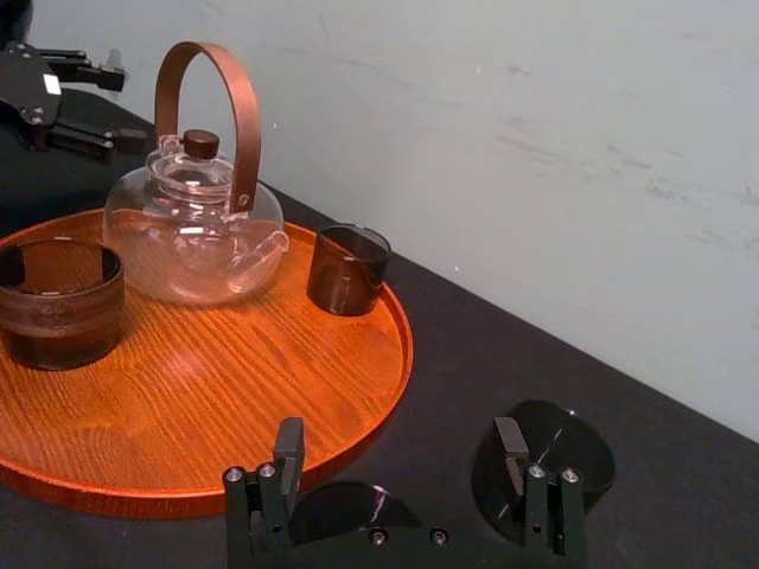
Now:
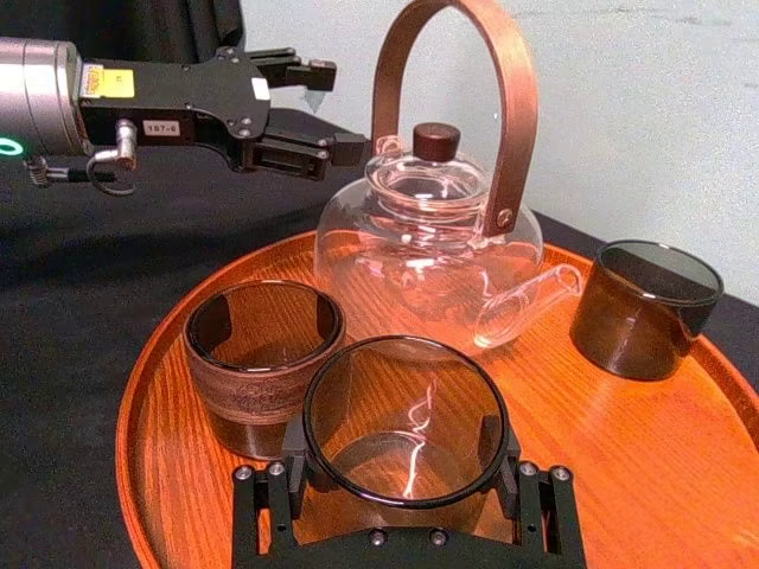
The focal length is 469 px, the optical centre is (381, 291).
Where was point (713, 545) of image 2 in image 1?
[362, 397]
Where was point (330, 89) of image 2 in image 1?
[119, 90]
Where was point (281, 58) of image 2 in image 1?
[72, 59]
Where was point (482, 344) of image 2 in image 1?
[235, 290]
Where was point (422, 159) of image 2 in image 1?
[191, 156]
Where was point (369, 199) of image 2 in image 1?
[149, 183]
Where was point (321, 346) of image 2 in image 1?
[103, 282]
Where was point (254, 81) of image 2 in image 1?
[45, 76]
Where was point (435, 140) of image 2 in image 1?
[200, 143]
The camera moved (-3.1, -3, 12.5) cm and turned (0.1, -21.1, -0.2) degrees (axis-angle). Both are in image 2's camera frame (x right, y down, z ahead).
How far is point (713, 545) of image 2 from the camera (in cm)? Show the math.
Same point in image 1: (362, 397)
Lens distortion: small
With the camera's turn undone = (362, 397) rotated by (-0.1, 21.1, 0.2) degrees = (540, 404)
Disparity in x = 540 - 713 = -173 px
Pixels from centre = 540 - 381 = 159 px
Depth = (focal length × move right - pixels from centre × move ahead) / disparity = (469 × (-3.1) - 159 × 12.5) / (-173) = (-1453.9 - 1987.5) / (-173) = -3441.4 / (-173) = 19.9 cm
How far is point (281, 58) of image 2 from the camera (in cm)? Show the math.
Same point in image 1: (72, 59)
Lens distortion: small
With the camera's turn undone = (72, 59) rotated by (-0.1, 21.1, 0.2) degrees = (280, 93)
Disparity in y = 93 - 58 = 35 px
Pixels from centre = 93 - 291 = -198 px
Depth = (focal length × move down - pixels from centre × move ahead) / disparity = (469 × (-3) - (-198) × 12.5) / 35 = (-1407 - (-2475)) / 35 = 1068 / 35 = 30.5 cm
